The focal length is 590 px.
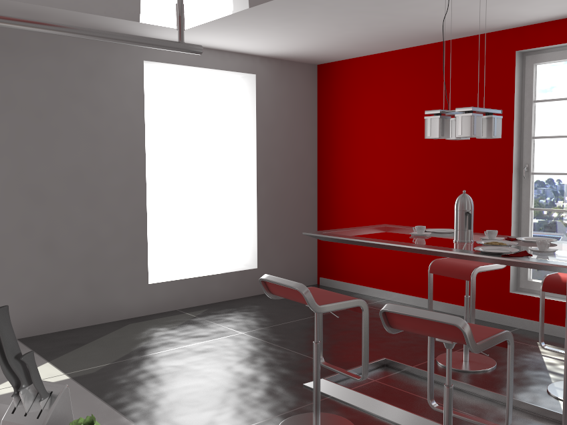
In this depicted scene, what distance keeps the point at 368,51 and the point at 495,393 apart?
380 cm

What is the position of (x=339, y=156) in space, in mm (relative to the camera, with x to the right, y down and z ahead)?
(643, -642, 6720)

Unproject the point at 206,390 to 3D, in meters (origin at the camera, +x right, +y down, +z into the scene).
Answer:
(-0.49, 1.13, 3.79)

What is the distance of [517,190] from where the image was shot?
518 centimetres

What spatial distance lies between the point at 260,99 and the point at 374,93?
48.4 inches

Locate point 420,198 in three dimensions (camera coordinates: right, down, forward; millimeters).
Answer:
(1373, -137, 5883)

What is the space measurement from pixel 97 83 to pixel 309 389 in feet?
10.7

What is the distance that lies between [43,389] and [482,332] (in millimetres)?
1884

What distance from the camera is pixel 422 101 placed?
580 cm

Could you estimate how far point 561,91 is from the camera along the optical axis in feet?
16.0

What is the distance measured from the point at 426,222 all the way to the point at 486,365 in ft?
6.38

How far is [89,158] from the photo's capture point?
5274 mm

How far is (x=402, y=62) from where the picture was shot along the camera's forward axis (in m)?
5.96

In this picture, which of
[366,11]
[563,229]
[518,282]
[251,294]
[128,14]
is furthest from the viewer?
[251,294]

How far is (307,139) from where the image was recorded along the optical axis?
6.90 m

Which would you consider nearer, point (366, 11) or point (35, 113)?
point (366, 11)

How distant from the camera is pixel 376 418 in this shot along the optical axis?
10.9 feet

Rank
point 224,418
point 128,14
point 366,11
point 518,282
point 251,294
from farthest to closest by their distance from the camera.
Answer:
1. point 251,294
2. point 518,282
3. point 366,11
4. point 224,418
5. point 128,14

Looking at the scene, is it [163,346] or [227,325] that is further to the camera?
[227,325]

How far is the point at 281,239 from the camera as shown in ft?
22.1

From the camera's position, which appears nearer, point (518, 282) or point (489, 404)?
point (489, 404)

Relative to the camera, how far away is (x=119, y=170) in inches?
215

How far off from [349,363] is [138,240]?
243 centimetres
